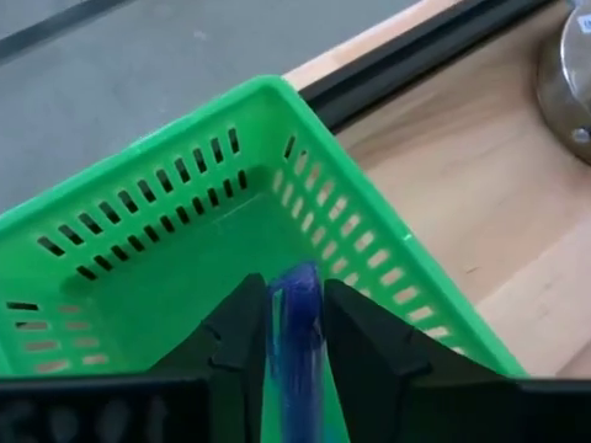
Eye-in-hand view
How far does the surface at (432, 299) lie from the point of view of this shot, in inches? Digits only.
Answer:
4.6
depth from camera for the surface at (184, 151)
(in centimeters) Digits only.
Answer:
12.4
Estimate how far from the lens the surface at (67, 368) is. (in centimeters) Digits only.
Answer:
11.7
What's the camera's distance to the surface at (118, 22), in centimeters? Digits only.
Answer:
84.1
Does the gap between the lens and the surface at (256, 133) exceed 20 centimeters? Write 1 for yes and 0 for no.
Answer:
0
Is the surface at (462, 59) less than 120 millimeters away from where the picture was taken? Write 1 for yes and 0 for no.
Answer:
0
